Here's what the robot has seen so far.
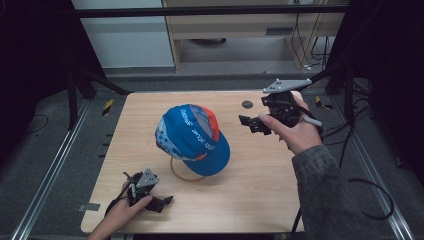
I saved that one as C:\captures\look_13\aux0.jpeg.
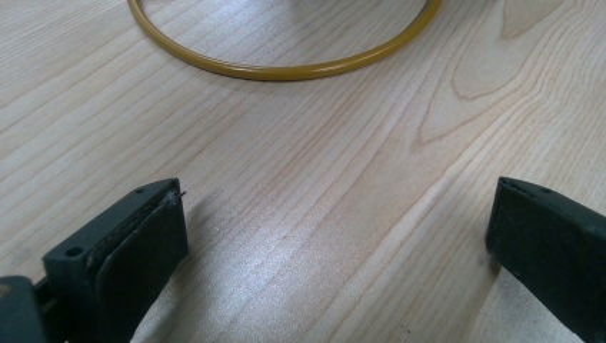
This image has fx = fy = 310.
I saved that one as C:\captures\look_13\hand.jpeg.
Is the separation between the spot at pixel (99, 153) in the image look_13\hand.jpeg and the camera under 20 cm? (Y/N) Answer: Y
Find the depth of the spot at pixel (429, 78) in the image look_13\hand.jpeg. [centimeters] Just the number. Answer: 12.4
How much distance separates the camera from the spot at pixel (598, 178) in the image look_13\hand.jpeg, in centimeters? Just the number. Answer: 10.4
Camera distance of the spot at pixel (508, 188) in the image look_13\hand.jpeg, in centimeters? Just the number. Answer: 7.4
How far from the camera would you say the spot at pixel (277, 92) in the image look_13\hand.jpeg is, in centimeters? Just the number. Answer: 12.2
